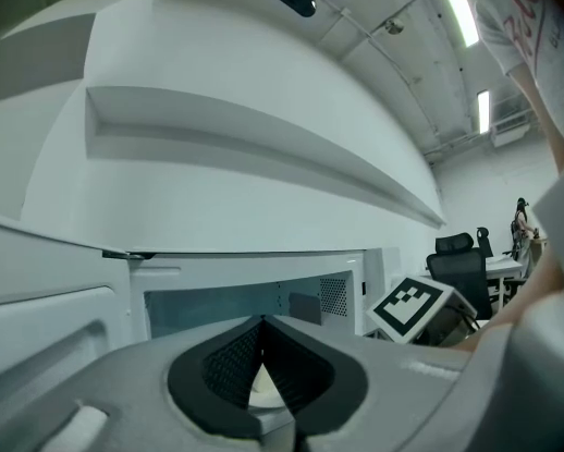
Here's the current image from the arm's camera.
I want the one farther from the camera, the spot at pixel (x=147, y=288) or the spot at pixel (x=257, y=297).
spot at pixel (x=257, y=297)
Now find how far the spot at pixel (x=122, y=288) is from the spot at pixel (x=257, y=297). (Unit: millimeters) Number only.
379
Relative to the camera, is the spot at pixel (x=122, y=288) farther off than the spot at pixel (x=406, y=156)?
no
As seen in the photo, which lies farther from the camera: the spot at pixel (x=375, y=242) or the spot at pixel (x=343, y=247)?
spot at pixel (x=375, y=242)
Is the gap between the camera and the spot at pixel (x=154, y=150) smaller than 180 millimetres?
no
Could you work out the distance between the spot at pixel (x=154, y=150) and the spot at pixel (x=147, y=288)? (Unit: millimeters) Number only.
521
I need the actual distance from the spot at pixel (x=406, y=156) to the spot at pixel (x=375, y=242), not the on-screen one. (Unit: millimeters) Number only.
1374
